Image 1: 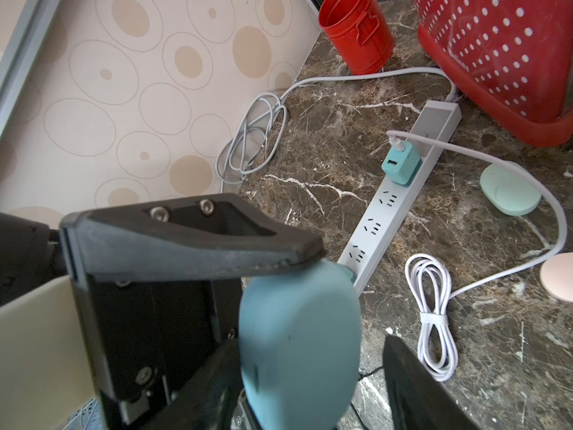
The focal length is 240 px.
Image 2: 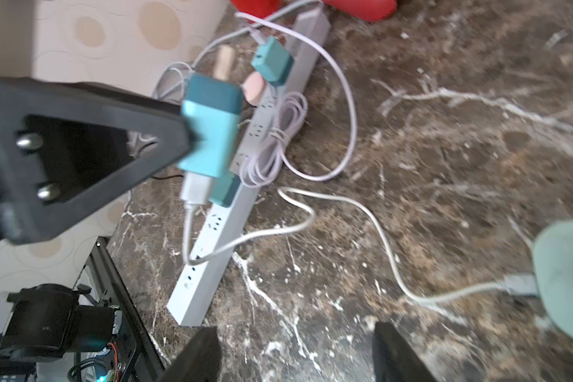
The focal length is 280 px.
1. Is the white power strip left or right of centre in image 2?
Left.
